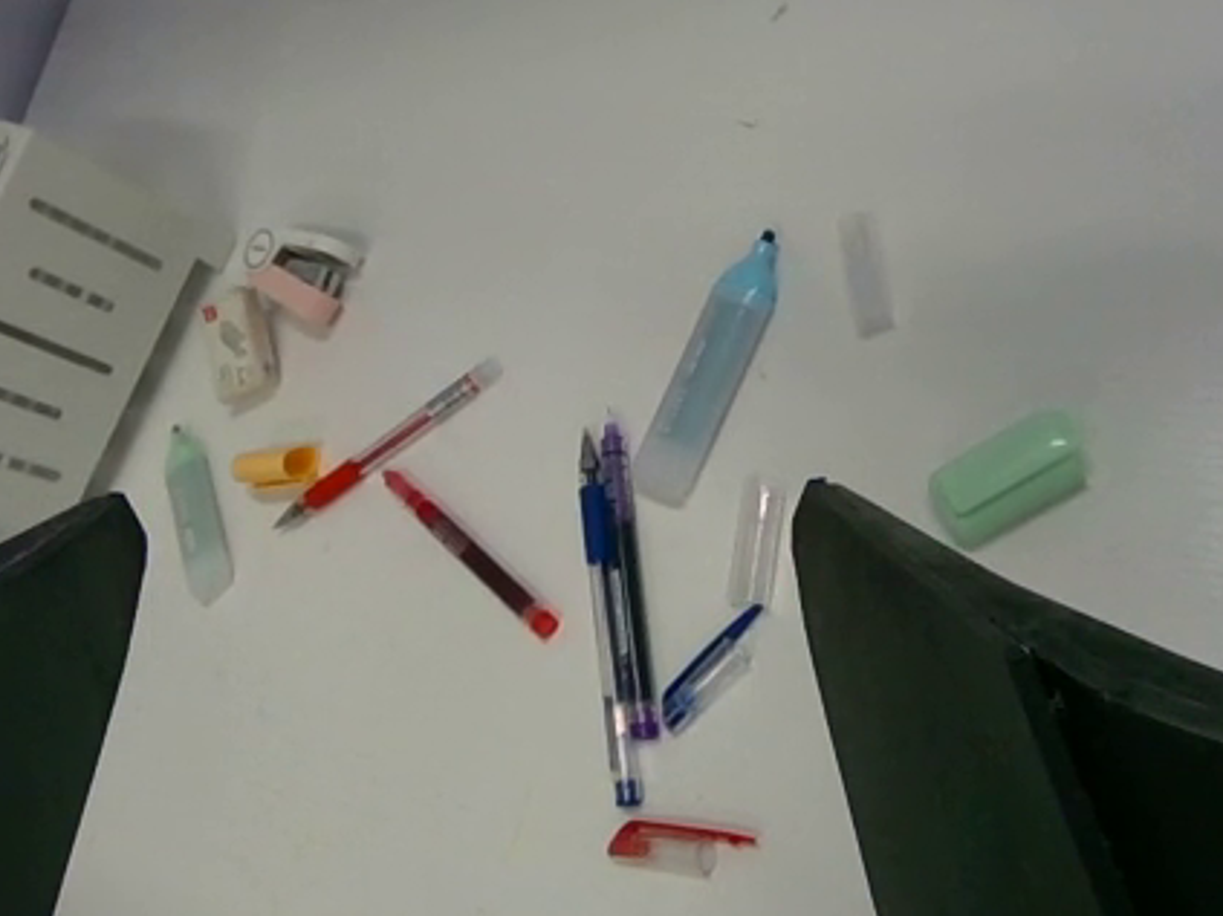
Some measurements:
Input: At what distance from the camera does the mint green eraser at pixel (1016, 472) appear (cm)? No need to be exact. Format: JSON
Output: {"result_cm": 32}
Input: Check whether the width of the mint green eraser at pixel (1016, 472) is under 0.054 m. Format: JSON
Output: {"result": true}
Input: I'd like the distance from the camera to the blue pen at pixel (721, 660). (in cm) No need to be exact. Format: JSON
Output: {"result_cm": 37}
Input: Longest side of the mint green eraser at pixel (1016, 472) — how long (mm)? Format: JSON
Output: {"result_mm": 44}
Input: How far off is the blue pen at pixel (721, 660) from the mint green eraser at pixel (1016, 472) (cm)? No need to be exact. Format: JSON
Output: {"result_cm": 11}
